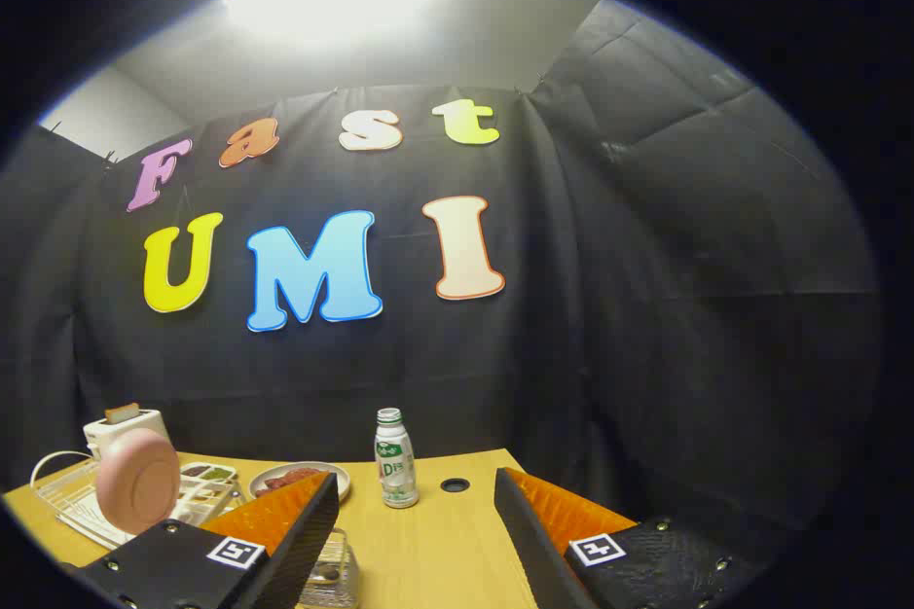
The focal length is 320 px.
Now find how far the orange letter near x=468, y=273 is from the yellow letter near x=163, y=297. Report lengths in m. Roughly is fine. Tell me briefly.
Around 0.85 meters, point to point.

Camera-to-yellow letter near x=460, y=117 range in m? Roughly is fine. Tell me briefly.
0.70 meters from the camera.

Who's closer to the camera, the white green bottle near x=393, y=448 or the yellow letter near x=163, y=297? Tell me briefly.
the white green bottle

